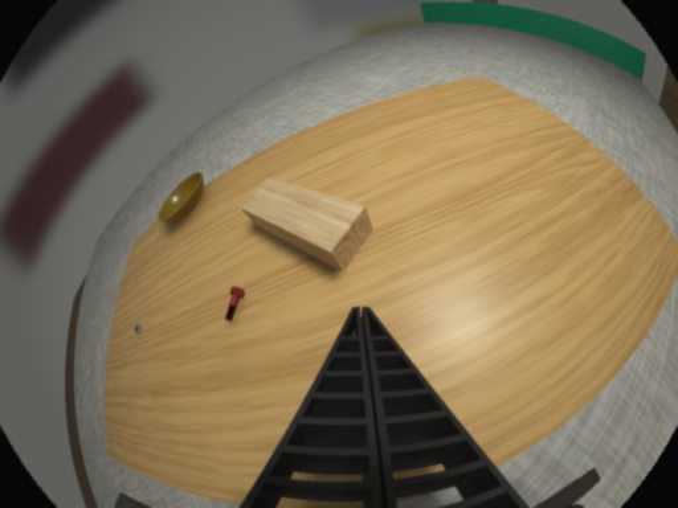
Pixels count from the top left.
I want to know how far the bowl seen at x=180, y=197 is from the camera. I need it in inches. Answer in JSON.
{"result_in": 10.8}
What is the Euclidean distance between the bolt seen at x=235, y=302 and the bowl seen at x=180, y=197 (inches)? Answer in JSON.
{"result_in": 9.0}
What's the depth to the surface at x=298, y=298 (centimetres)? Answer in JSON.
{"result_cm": 13.9}
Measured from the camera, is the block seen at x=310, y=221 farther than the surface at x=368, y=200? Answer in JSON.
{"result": false}
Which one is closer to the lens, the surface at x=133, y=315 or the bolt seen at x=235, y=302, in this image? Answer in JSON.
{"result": "bolt seen at x=235, y=302"}
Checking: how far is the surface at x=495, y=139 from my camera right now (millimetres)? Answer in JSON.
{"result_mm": 158}
